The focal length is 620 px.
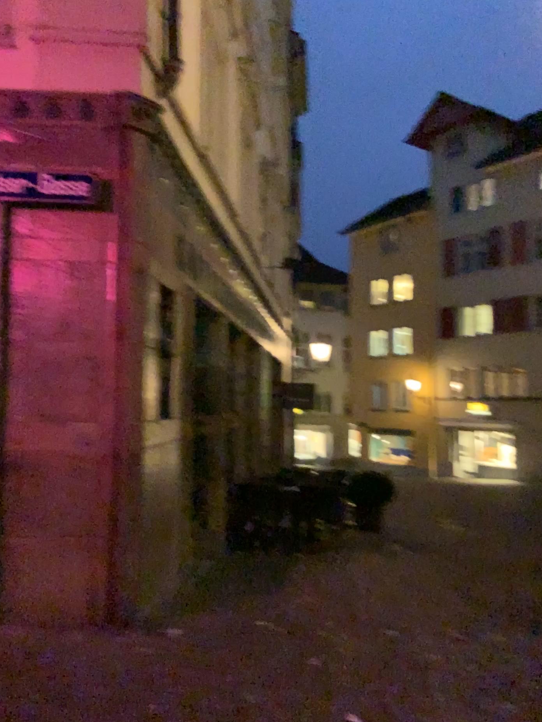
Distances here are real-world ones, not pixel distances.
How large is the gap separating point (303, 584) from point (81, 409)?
209 centimetres

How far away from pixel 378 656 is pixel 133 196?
3.26m

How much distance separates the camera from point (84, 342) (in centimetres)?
402

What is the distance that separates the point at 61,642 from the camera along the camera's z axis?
11.5 feet

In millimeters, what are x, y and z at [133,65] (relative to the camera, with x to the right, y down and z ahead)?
(-948, -2047, 4257)

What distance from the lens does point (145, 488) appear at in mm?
4031

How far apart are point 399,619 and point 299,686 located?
126 centimetres

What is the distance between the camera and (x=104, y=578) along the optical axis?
12.9ft

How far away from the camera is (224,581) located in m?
4.61

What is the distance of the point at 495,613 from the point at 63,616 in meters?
2.79

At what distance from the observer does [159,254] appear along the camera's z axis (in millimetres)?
4227

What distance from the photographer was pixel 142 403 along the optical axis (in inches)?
159

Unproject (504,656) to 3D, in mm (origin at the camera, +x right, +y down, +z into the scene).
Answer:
(1363, 1730, 3659)

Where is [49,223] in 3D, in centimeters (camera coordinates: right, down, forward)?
(-143, -89, 398)

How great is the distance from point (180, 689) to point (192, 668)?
32 cm

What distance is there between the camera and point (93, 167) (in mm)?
4052

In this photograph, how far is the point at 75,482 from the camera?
395 centimetres

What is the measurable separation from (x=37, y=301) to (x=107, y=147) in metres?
1.13
